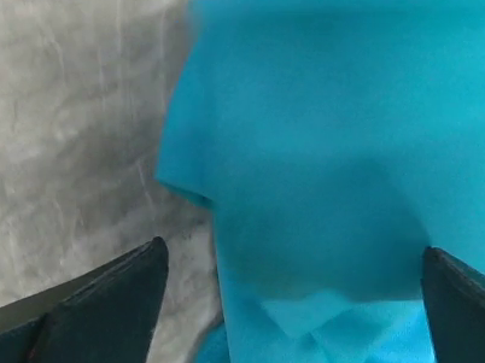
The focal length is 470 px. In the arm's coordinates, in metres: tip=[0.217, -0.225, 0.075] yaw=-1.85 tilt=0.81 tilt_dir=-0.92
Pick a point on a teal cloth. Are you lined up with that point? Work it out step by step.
Teal cloth: pixel (398, 87)
Going straight down, the gripper lands at: (276, 244)
Offset right in the picture ≈ 0.035 m
Offset up in the picture ≈ 0.052 m
Picture right, in the arm's axes = (cos(yaw), sin(yaw)) = (cos(-1.85), sin(-1.85)) = (-0.276, -0.961)
Picture up, in the arm's axes = (-sin(yaw), cos(yaw)) = (0.961, -0.276)
Move = offset right * picture right + offset up * picture up = 0.035 * (-0.276, -0.961) + 0.052 * (0.961, -0.276) = (0.040, -0.048) m
Target = tip + move = (0.217, -0.225) + (0.040, -0.048) = (0.257, -0.273) m
Distance to move = sqrt(0.040^2 + (-0.048)^2) = 0.062 m
Lined up (within 0.02 m)? 0.062 >= 0.02, so no
